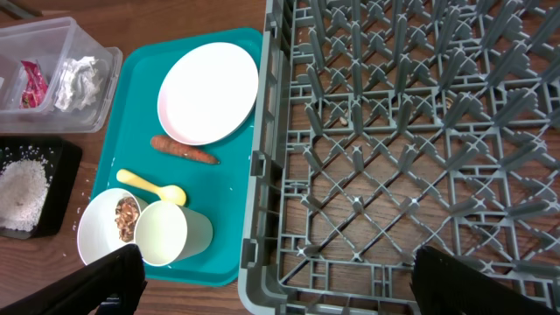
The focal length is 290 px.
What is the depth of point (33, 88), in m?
0.605
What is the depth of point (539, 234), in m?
0.283
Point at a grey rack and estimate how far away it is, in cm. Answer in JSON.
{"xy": [405, 87], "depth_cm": 35.5}
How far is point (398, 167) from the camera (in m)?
0.346
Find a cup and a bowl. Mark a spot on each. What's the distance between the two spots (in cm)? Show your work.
Cup: at (173, 231), depth ~ 34.5 cm
Bowl: at (100, 241), depth ~ 44.0 cm
Gap in the image plane ~ 15.6 cm
Depth gap = 44.0 - 34.5 = 9.5 cm
Straight-line distance = sqrt(gap in the image plane**2 + depth gap**2) = sqrt(15.6**2 + 9.5**2) = 18.3 cm
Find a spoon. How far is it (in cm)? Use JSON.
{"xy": [170, 192], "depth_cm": 43.8}
